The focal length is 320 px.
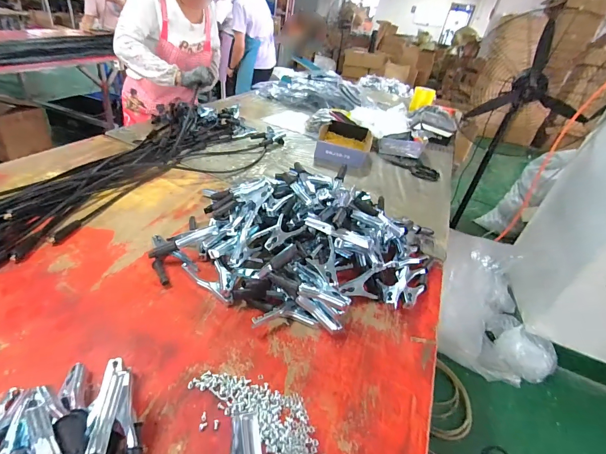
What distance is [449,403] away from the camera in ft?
4.664

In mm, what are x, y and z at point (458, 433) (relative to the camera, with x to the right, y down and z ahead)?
(635, 853, 1382)

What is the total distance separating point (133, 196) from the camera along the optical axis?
85.6 cm

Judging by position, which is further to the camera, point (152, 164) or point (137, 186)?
point (152, 164)

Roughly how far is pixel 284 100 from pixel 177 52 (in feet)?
2.849

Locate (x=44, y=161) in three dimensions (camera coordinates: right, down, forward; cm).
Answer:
(-82.3, -21.0, 94.7)

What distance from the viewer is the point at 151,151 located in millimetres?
1040

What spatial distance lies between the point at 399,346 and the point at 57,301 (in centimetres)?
63.3

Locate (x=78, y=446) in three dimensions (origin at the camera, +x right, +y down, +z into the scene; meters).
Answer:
(-0.241, 0.234, 0.331)

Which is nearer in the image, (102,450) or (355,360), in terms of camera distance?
(102,450)

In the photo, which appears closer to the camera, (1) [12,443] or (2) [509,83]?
(1) [12,443]

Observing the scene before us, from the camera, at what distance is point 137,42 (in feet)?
3.458

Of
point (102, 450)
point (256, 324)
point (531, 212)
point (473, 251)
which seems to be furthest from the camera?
point (531, 212)

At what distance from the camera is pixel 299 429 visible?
454 mm

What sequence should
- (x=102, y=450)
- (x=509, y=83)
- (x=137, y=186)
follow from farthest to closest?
(x=509, y=83) → (x=137, y=186) → (x=102, y=450)

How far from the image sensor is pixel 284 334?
57.9 centimetres

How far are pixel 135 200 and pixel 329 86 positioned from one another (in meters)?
1.461

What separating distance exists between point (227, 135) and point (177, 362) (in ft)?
3.323

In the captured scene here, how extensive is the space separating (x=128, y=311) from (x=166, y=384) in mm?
168

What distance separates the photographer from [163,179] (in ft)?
3.090

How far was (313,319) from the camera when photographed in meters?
0.592

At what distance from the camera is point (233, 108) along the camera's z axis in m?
1.400

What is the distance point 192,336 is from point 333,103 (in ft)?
5.642
